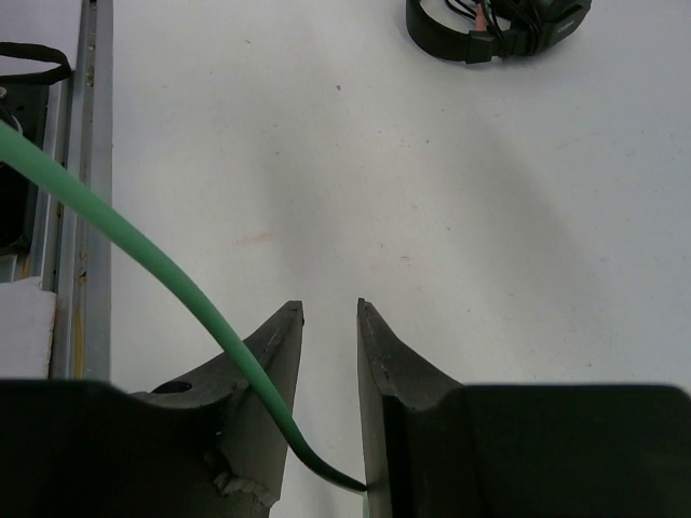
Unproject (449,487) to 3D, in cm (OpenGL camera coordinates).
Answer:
(1.1, -2.3, -4.3)

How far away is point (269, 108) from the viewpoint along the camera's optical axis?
1.274ft

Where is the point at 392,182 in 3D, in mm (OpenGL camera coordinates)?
(38, 68, -347)

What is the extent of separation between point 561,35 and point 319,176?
0.303 meters

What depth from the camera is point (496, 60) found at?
1.459 feet

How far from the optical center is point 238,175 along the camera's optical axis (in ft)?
1.127

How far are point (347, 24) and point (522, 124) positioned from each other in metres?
0.226

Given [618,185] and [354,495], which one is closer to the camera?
[354,495]

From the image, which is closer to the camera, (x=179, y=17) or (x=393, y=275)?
(x=393, y=275)

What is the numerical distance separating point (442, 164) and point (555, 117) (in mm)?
137

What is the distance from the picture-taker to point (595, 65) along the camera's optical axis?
0.449m

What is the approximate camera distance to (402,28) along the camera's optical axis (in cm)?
46.9

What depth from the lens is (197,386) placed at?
0.245 feet

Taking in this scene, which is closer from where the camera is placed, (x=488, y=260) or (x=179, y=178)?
(x=488, y=260)

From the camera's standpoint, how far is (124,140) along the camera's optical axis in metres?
0.359

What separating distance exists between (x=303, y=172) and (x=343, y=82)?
126 mm

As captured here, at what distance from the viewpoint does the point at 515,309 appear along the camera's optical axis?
0.291m

